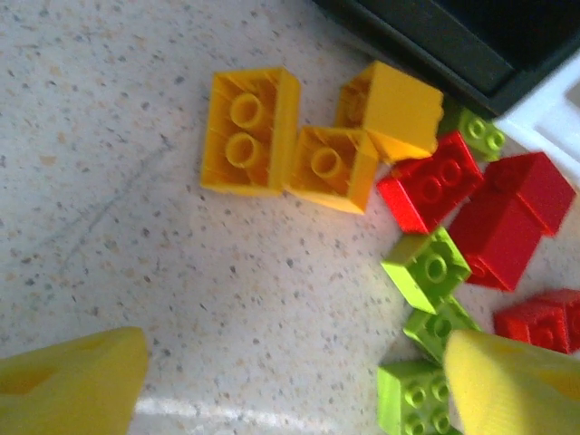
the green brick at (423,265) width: 4 centimetres
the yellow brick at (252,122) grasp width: 4 centimetres
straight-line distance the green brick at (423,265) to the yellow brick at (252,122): 11 centimetres
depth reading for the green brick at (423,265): 18 centimetres
